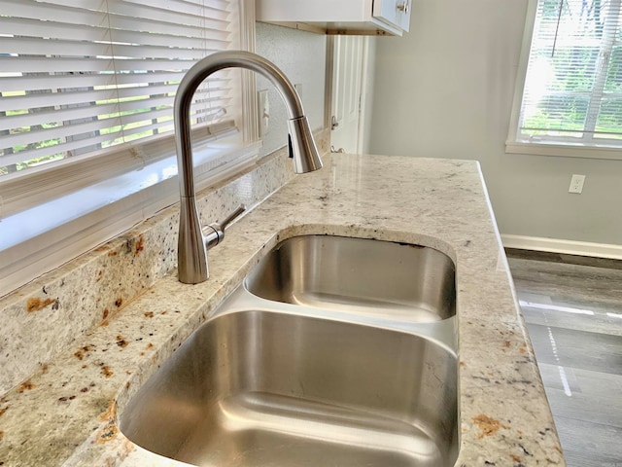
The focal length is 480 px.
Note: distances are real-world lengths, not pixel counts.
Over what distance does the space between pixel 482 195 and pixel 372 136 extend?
85.9 inches

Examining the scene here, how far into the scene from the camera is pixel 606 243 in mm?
3283

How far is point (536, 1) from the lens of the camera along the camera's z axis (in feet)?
9.75

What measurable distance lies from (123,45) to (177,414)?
615 mm

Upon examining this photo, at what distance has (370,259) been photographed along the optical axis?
3.83 feet

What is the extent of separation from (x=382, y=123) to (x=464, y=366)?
302cm

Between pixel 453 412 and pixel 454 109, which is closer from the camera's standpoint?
pixel 453 412

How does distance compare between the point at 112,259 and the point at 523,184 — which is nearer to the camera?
the point at 112,259

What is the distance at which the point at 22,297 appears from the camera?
585 millimetres

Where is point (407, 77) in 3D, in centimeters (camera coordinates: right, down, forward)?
(68, -110, 334)

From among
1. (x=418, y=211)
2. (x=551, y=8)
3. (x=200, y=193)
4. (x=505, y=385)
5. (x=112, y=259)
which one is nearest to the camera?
(x=505, y=385)

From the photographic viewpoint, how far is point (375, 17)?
1199 millimetres

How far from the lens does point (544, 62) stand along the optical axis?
310 centimetres

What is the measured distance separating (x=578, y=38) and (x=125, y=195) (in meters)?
3.20

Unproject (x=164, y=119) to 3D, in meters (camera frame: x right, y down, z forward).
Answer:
(-0.29, -0.23, 0.96)

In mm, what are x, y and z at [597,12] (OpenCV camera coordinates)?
(1771, -1368, 2939)

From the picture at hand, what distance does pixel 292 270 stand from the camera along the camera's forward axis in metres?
1.19

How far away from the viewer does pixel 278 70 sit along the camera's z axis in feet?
2.23

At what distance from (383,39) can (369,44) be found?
0.35 meters

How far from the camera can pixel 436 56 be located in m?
3.25

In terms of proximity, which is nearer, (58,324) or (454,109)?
(58,324)

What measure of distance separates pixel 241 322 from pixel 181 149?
318 millimetres

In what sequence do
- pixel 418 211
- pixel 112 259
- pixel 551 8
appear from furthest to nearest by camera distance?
1. pixel 551 8
2. pixel 418 211
3. pixel 112 259
